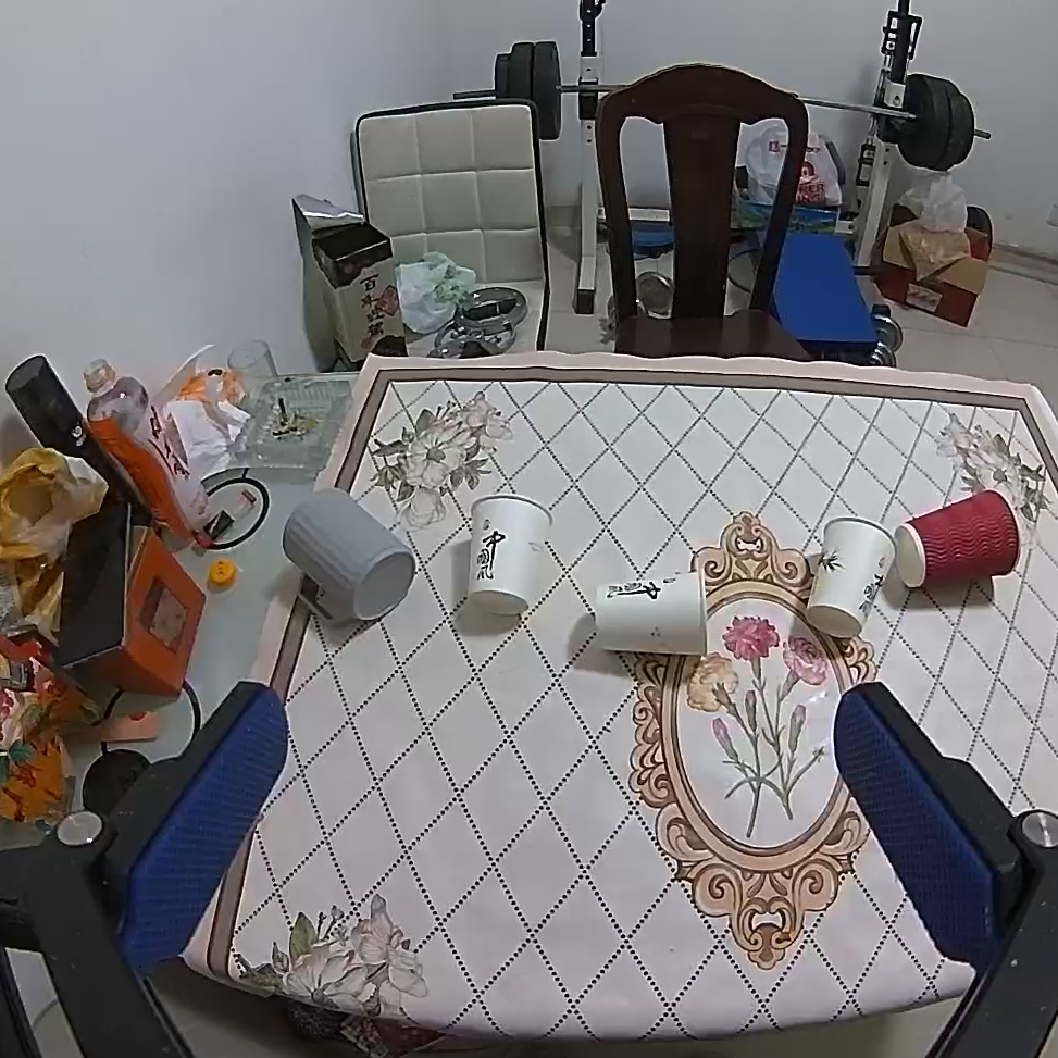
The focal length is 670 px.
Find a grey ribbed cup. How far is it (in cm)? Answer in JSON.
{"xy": [348, 557], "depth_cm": 55.2}
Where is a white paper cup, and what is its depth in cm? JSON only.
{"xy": [506, 554], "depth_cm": 56.9}
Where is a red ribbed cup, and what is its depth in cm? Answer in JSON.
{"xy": [960, 540], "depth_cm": 53.6}
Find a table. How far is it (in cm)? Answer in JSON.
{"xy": [509, 842], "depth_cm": 46.4}
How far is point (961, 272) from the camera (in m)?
1.924
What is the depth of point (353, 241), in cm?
113.8
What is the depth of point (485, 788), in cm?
49.3
